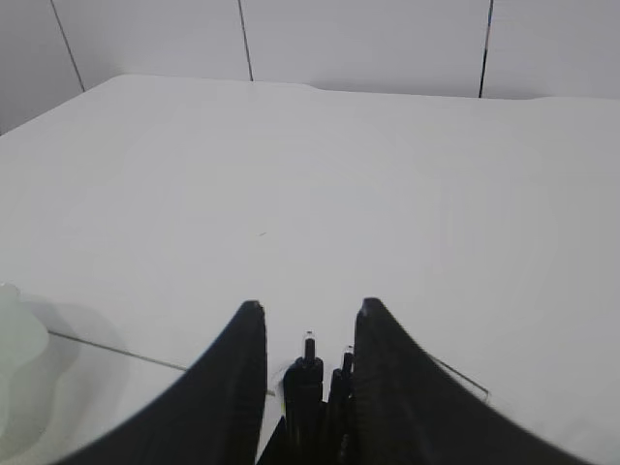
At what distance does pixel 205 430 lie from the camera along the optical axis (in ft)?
0.218

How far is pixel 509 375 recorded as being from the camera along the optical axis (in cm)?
33.4

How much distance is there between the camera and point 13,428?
31.0 cm

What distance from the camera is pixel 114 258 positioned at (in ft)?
1.575

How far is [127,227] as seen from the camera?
1.721ft

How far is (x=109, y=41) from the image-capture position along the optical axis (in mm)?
965

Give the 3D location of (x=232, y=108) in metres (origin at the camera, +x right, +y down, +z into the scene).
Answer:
(-0.133, -0.178, 0.796)

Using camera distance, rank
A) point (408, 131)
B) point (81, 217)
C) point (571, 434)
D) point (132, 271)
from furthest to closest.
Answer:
point (408, 131) → point (81, 217) → point (132, 271) → point (571, 434)

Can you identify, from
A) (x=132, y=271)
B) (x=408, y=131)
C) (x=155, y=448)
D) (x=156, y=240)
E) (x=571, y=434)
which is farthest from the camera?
(x=408, y=131)

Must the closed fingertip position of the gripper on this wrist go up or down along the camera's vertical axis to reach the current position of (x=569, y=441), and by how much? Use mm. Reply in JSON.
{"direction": "down", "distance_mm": 113}

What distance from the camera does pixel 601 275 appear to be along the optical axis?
0.405 meters

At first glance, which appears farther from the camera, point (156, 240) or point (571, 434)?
point (156, 240)

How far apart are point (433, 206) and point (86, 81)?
2.877 feet

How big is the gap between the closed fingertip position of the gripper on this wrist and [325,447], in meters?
0.106

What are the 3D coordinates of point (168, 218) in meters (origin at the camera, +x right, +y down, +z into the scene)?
(-0.161, 0.005, 0.533)

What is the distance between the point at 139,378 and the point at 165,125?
489 millimetres

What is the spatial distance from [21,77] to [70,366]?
98.8 centimetres

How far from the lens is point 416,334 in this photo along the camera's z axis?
1.213ft

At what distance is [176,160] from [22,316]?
0.341 m

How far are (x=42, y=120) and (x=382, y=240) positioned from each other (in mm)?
657

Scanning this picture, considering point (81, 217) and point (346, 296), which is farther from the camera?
point (81, 217)

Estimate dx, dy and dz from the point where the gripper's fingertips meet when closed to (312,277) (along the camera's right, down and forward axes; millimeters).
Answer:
(2, 32, 312)

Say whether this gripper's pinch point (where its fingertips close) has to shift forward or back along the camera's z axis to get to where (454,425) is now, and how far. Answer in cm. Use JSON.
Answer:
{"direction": "back", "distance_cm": 5.4}

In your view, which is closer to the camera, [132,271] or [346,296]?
[346,296]

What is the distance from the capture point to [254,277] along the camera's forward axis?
440mm

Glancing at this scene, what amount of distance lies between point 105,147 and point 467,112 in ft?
1.748

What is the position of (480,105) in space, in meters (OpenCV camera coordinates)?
(0.253, -0.164, 0.718)
